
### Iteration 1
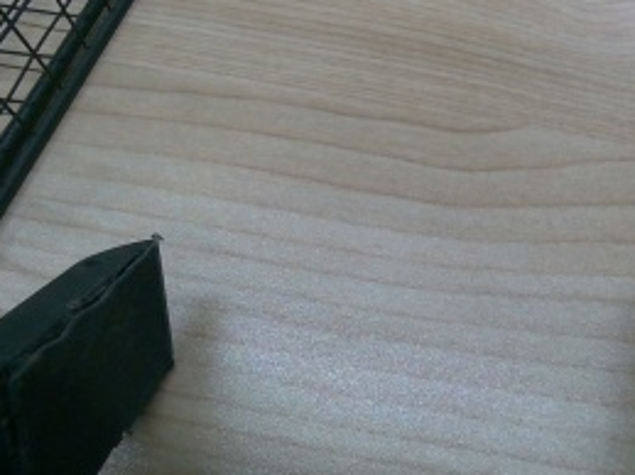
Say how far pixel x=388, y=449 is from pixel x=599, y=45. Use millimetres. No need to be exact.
104 millimetres
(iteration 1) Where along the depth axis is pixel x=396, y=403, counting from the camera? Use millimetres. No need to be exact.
92 millimetres
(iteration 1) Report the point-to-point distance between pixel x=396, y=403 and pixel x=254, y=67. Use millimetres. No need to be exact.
83 millimetres

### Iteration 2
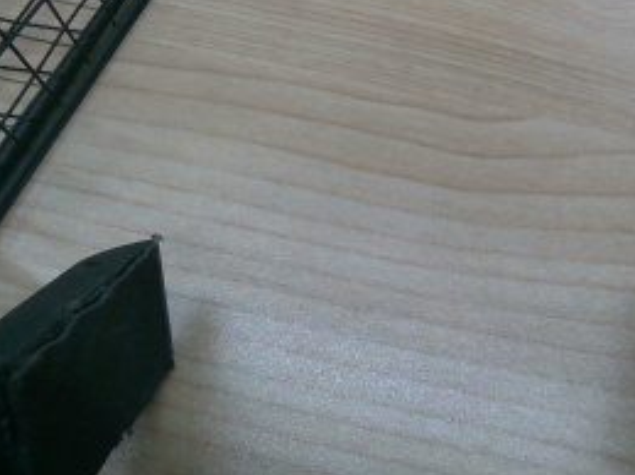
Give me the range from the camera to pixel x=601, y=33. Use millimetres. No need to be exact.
122 millimetres
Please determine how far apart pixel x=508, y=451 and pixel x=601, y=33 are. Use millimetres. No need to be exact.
101 millimetres
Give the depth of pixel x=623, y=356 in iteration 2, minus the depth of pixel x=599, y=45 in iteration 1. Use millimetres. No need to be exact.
-30 millimetres

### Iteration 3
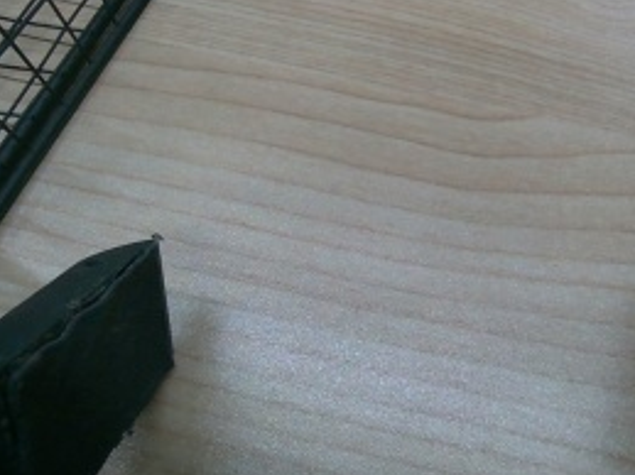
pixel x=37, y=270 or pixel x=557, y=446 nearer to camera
Pixel x=557, y=446
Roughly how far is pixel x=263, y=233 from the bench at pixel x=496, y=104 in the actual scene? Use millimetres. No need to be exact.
59 millimetres
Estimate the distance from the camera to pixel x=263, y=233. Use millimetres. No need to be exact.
109 millimetres
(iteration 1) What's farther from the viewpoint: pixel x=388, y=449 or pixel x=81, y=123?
Pixel x=81, y=123

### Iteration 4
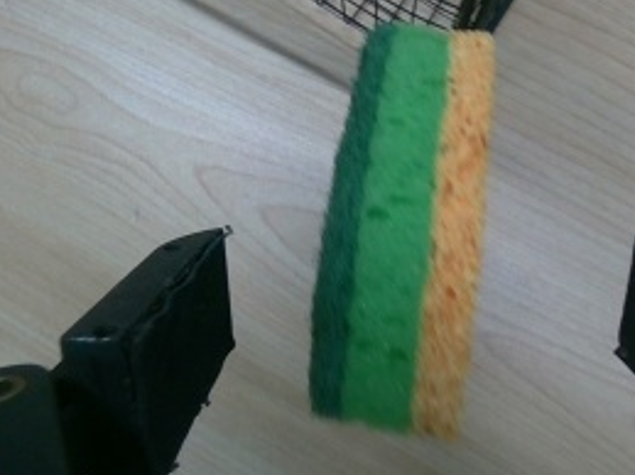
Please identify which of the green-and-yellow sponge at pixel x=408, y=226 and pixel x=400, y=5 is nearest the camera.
The green-and-yellow sponge at pixel x=408, y=226
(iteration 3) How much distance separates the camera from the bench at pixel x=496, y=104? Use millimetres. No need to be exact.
116 millimetres
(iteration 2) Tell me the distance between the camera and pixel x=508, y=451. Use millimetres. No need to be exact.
86 millimetres
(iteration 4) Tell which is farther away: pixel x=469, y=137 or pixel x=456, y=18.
Pixel x=456, y=18
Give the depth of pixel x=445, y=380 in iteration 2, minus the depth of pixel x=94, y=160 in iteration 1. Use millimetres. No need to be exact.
-28 millimetres
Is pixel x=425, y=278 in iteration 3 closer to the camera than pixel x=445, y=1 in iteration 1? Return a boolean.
True
